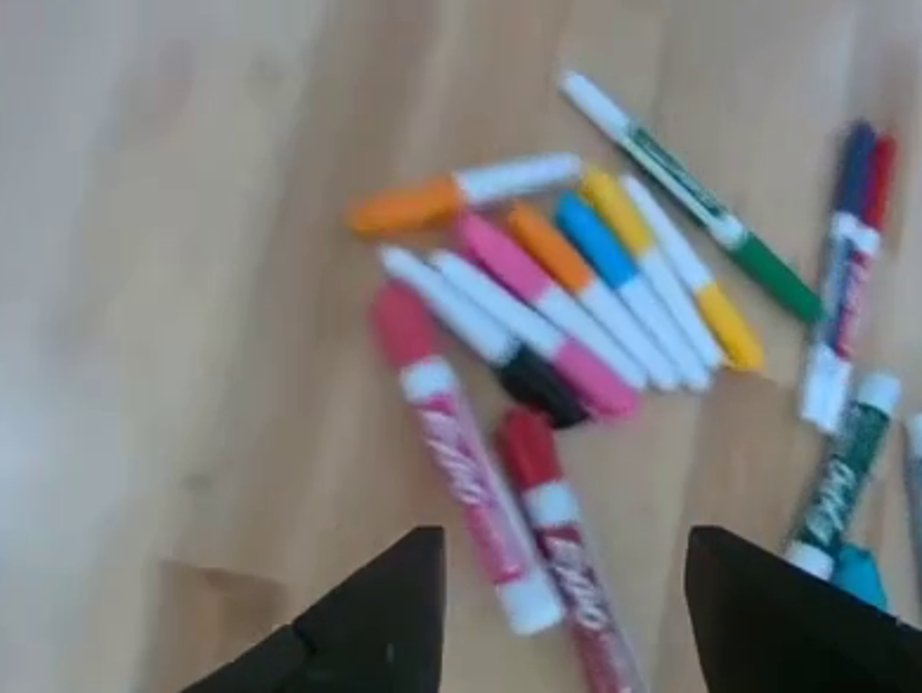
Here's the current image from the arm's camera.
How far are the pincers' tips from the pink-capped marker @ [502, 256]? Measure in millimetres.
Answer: 167 mm
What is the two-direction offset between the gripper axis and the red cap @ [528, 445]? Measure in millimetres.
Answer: 3 mm to the left, then 35 mm down
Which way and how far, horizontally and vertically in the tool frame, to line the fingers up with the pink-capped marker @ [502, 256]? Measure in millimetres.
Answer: 11 mm to the left, then 23 mm up
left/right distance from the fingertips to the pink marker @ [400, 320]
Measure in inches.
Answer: 1.7 in to the left
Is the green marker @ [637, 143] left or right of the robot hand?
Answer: right
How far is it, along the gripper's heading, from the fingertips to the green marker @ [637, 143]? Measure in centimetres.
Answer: 20.9 cm
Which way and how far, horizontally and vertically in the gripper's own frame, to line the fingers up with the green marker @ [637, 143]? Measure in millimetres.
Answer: 39 mm to the right, then 60 mm up
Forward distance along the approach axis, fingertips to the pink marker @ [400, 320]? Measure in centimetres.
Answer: 14.3 cm
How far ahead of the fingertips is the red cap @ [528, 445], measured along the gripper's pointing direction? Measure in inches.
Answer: 5.5 in
